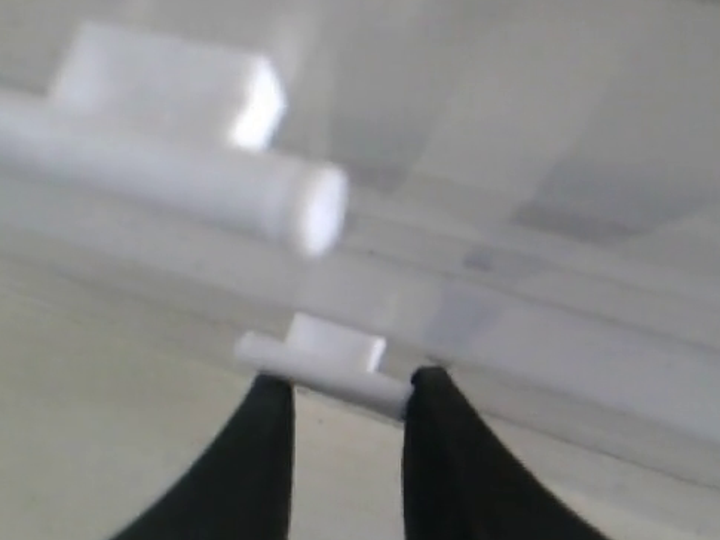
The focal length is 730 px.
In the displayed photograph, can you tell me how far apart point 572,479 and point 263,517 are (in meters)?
0.08

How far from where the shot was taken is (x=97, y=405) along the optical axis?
0.16 metres

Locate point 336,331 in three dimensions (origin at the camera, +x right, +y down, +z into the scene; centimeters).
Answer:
(-0.4, 1.0, 12.0)

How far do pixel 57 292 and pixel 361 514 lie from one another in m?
0.09

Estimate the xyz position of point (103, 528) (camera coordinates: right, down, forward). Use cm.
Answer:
(-5.2, 5.2, 15.3)

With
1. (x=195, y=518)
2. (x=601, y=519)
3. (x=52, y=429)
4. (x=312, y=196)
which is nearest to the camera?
(x=312, y=196)

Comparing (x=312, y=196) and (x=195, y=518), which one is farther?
(x=195, y=518)

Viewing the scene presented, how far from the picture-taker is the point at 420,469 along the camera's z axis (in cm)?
8.9

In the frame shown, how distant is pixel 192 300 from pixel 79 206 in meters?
0.04

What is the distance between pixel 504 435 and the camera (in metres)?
0.15

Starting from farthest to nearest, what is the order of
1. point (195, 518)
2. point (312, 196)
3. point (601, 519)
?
point (601, 519) → point (195, 518) → point (312, 196)

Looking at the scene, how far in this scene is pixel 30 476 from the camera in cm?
15.9

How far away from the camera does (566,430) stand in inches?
5.75

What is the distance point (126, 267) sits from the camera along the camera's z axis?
6.72 inches

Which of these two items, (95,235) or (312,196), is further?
(95,235)

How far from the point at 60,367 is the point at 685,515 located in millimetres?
132

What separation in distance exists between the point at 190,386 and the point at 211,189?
121mm

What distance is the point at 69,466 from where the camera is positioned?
0.16 m

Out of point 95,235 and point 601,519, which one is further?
point 95,235

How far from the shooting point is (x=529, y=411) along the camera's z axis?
5.83 inches

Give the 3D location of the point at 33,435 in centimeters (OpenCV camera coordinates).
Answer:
(-7.1, 3.6, 16.2)

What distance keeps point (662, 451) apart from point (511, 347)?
0.03 m

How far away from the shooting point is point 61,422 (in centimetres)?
16.2
